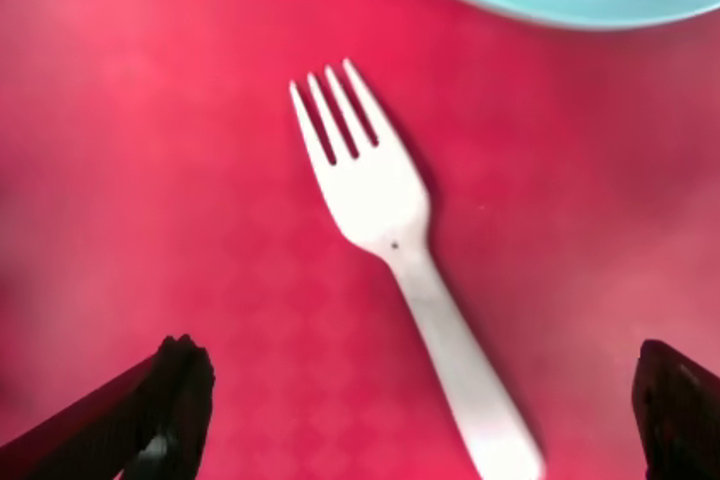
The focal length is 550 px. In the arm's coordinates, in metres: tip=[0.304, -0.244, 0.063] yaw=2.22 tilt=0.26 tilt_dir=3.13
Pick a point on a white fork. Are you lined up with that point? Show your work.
White fork: at (381, 200)
Spot straight below the gripper: (382, 234)
Error right in the picture ~ 0.001 m
Error up in the picture ~ 0.011 m
Picture right, in the arm's axes = (cos(yaw), sin(yaw)) = (cos(2.22), sin(2.22)) = (-0.605, 0.797)
Picture up, in the arm's axes = (-sin(yaw), cos(yaw)) = (-0.797, -0.605)
Move = error right * picture right + error up * picture up = 0.001 * (-0.605, 0.797) + 0.011 * (-0.797, -0.605) = (-0.009, -0.006) m
Target = tip + move = (0.304, -0.244) + (-0.009, -0.006) = (0.295, -0.250) m
Length of the move = sqrt((-0.009)**2 + (-0.006)**2) = 0.011 m
Lined up (within 0.02 m)? 0.011 < 0.02, so yes
